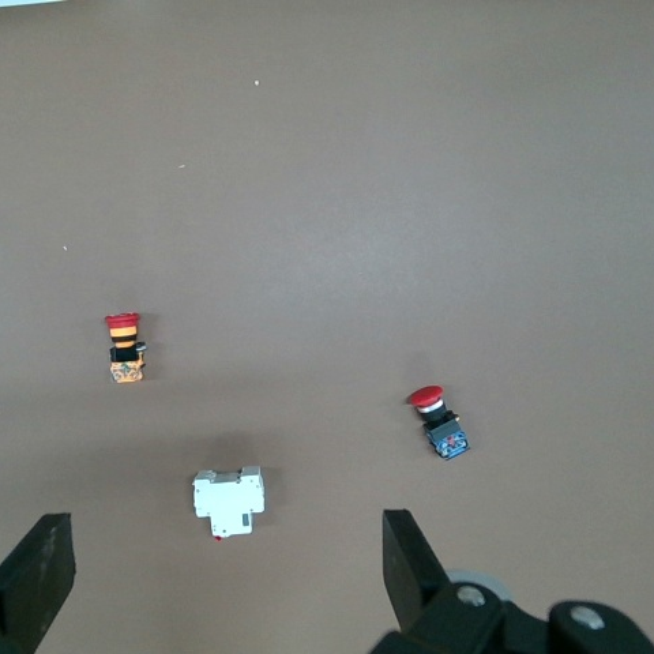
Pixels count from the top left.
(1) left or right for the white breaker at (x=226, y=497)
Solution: left
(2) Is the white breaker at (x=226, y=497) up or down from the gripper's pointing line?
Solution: down
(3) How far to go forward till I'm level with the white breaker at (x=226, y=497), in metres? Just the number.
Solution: 0.409
